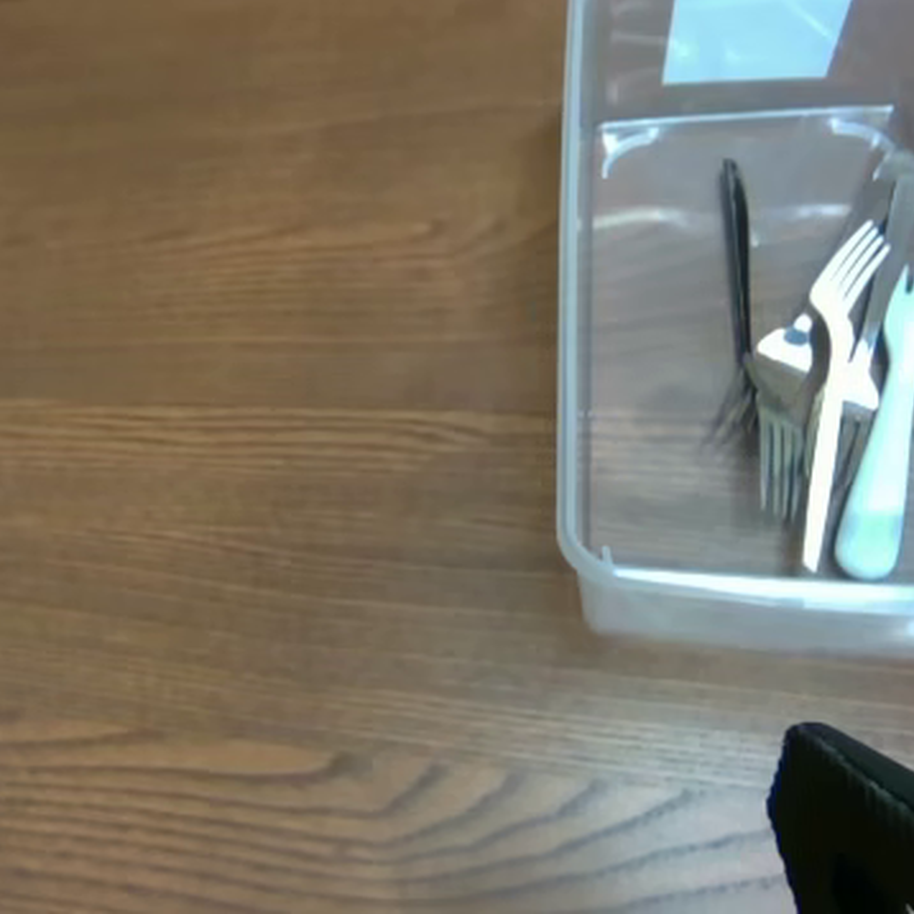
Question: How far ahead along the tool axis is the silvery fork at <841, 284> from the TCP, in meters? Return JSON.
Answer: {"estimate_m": 0.298}

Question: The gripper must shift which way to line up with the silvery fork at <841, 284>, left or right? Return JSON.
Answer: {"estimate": "right"}

